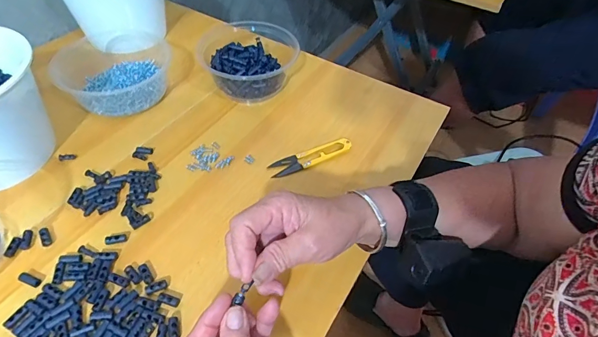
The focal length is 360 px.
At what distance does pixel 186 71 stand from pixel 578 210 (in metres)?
0.481

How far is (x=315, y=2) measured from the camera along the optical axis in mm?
1056

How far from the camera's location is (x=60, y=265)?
1.081 feet

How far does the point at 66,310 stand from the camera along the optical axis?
1.000 feet

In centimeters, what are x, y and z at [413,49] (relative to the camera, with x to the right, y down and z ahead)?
(38.4, -39.8, 120.5)

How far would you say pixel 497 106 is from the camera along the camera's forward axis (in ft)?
2.488

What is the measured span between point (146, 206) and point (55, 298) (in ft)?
0.354

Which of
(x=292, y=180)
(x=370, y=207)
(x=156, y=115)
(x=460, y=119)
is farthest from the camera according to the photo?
(x=460, y=119)

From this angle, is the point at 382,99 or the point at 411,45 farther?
the point at 411,45

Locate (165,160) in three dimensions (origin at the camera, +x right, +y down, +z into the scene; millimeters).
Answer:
(-152, -9, 417)

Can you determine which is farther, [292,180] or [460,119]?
[460,119]

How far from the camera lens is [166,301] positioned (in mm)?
314

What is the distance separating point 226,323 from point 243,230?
0.209 ft

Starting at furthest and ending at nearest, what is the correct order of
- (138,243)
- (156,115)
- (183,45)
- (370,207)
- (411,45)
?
1. (411,45)
2. (183,45)
3. (156,115)
4. (138,243)
5. (370,207)

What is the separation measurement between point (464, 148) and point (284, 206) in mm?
904

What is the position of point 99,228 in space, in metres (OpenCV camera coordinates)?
(-0.194, 0.058, 0.356)

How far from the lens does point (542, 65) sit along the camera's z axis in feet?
2.105

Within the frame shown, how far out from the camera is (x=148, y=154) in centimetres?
42.1

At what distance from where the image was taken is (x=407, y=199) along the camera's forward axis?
1.023ft

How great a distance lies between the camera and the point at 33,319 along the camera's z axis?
0.299 m

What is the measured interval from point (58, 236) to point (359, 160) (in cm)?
31.9

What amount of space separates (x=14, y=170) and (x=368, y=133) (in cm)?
39.2

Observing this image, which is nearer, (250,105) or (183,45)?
(250,105)
